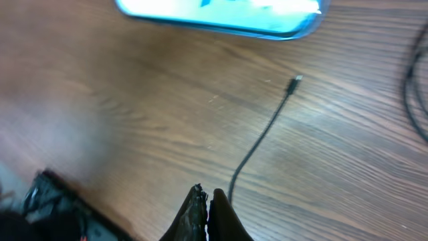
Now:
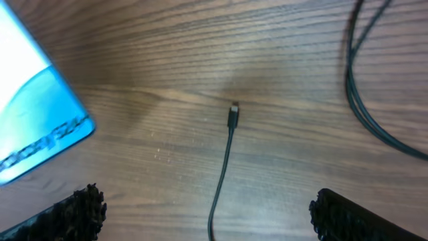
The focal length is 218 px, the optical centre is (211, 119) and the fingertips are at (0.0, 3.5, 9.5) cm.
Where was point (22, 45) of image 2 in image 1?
out of view
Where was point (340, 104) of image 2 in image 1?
[392, 98]
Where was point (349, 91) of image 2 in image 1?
[407, 90]
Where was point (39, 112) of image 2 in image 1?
out of view
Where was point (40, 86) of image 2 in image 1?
out of view
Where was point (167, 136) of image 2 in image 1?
[227, 87]
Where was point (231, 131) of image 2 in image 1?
[286, 96]
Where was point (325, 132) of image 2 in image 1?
[372, 119]
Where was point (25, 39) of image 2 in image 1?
out of view
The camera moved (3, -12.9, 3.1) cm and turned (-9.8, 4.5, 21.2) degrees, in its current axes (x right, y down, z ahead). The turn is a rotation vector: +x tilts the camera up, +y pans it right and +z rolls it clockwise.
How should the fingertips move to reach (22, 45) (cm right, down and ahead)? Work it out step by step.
Same point in image 1: out of view, so can't triangulate
Depth ≈ 14.6 cm
Right of the camera ≈ -12.9 cm
Down from the camera ≈ -5.0 cm
From the fingertips = (right, down, depth) - fingertips = (-12.9, -5.0, 14.6) - (0.0, 3.5, 9.5) = (-12.9, -8.5, 5.1) cm
Between the fingers? no
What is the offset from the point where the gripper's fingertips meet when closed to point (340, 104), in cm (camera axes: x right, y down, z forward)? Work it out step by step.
Same point in image 1: (392, 98)
Lens distortion: small
Corrected for the turn = (392, 98) rotated by (9.8, -4.5, -21.2) degrees = (348, 1)
Disparity in y = 1 - 104 = -103 px
Pixels from centre = 1 - 119 = -118 px
Depth = (focal length · move down - pixels from centre · move ahead) / disparity = (218 · (-12.9) - (-118) · 3.1) / (-103) = (-2812.2 - (-365.8)) / (-103) = -2446.4 / (-103) = 23.8 cm
Right of the camera = (x - centre x) · depth / focal length = (340 - 211) · 23.8 / 218 = 14.1 cm
Down from the camera = (y - centre y) · depth / focal length = (104 - 119) · 23.8 / 218 = -1.6 cm
From the fingertips = (right, down, depth) - fingertips = (14.1, -1.6, 23.8) - (0.0, 3.5, 9.5) = (14.1, -5.1, 14.3) cm
Between the fingers? no
